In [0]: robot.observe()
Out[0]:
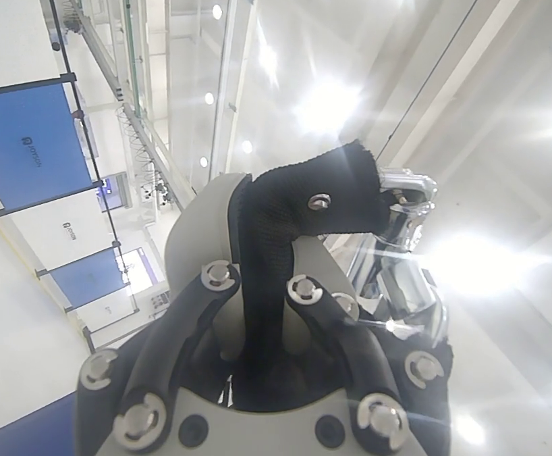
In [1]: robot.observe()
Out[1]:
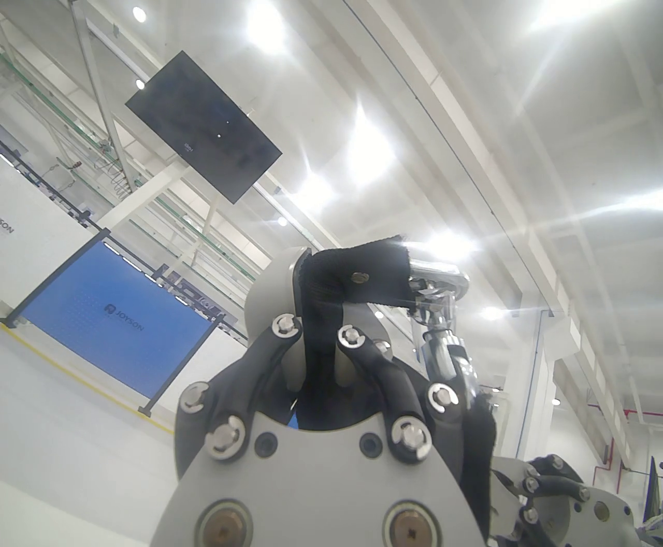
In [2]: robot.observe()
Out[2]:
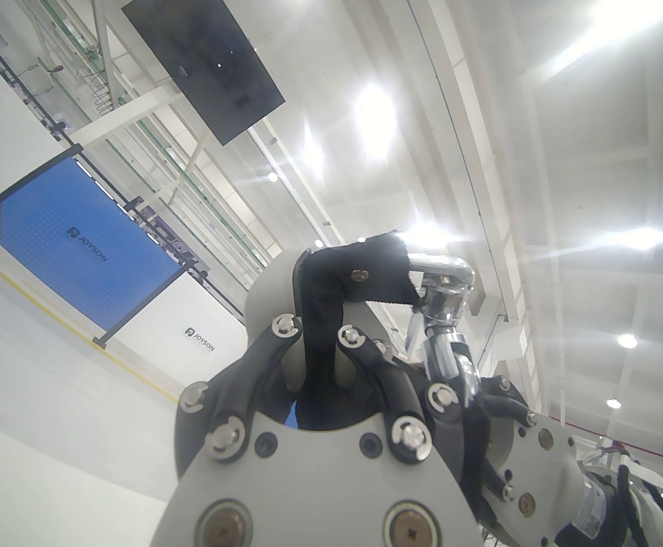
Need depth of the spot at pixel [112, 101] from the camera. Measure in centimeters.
599
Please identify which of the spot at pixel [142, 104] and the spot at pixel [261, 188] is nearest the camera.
spot at pixel [142, 104]
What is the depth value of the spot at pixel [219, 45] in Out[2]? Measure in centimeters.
252
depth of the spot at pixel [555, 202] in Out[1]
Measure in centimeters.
547
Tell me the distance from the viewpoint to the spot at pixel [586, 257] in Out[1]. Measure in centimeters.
592
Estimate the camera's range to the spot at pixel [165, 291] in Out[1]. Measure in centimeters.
258
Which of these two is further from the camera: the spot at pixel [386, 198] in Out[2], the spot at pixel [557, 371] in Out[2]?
spot at pixel [557, 371] in Out[2]
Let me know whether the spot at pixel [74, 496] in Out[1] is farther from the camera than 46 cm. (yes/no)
Yes.
